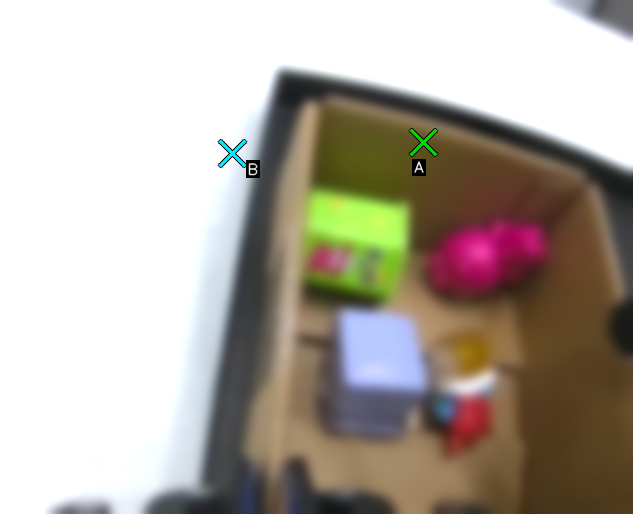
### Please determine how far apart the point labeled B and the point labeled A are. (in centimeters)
14.5 centimetres.

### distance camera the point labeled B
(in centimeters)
34.6 centimetres.

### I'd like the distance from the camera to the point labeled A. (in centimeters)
25.0 centimetres.

